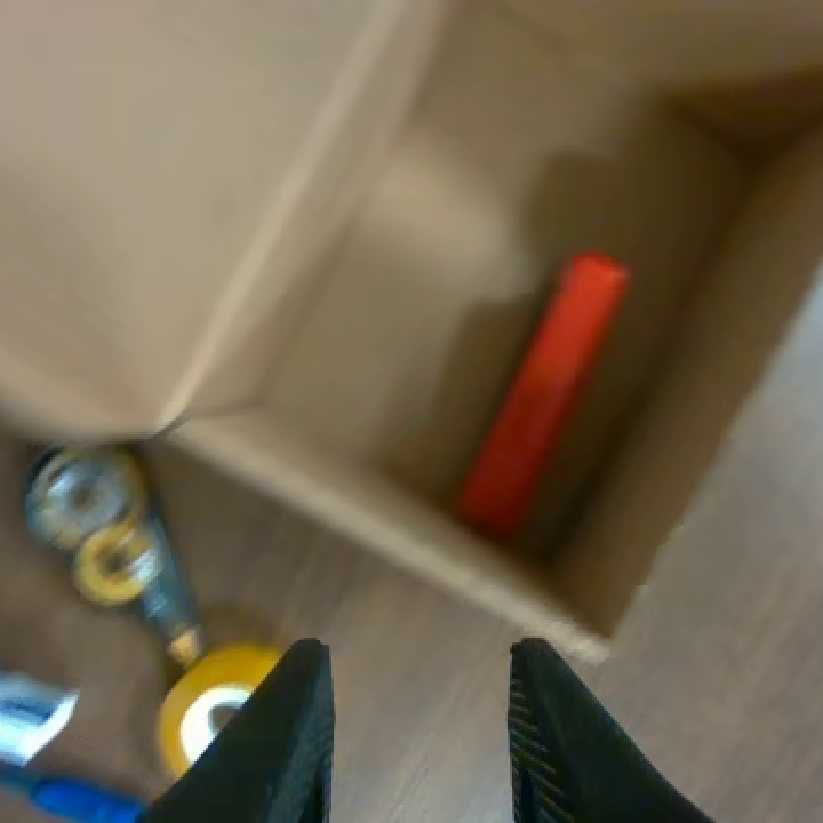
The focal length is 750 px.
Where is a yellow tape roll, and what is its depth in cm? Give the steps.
Position in the image: (222, 682)
Edge pixels: (162, 750), (249, 647)
Size in pixels = sqrt((249 - 162)^2 + (750 - 647)^2) = 135 px
Actual size ≈ 4.9 cm
Depth = focal length * actual size / size in pixels = 750 * 4.9 / 135 = 27.2 cm
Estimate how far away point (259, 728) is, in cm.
6.9
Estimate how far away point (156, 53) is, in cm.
19.9
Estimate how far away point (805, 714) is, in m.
0.307
